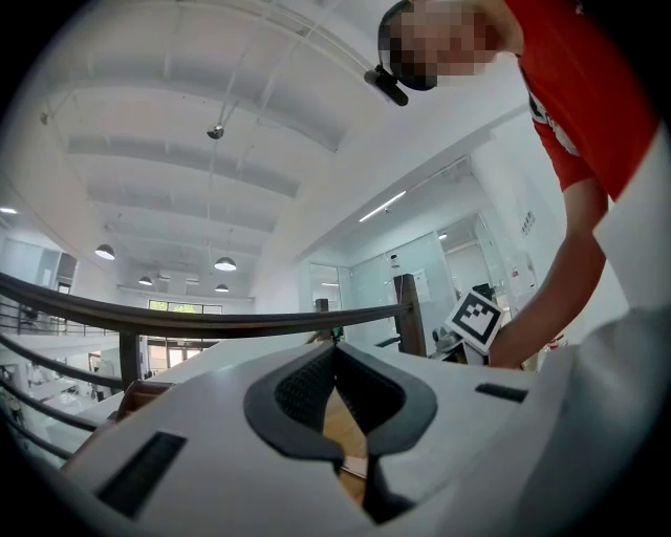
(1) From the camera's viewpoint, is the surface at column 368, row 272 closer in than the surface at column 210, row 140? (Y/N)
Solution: N
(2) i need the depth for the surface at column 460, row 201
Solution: About 2.4 meters
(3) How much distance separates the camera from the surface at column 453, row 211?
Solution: About 2.6 meters
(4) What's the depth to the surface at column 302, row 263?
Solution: About 3.6 meters
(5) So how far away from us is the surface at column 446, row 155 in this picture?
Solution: About 1.1 meters
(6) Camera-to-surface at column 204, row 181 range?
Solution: About 2.5 meters
